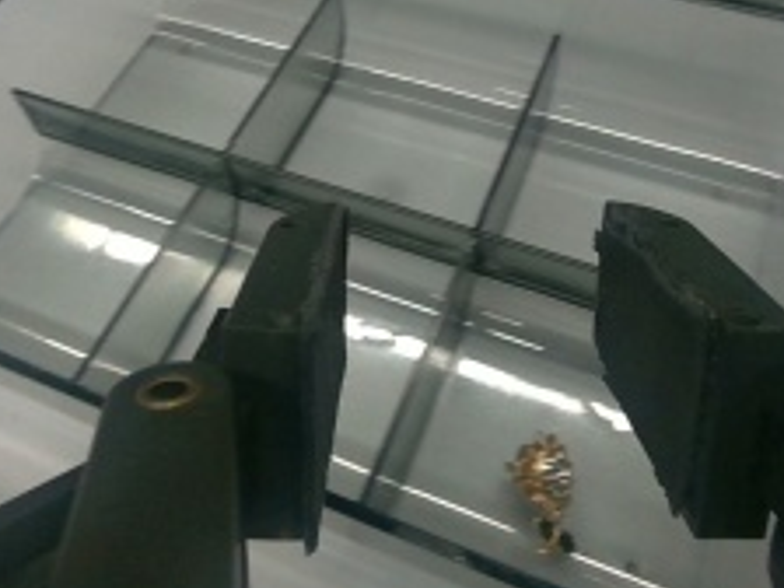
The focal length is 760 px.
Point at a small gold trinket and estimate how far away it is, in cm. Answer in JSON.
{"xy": [540, 474], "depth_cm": 14.6}
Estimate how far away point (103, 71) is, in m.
0.212
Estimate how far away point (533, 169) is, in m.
0.192
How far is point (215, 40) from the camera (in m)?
0.223
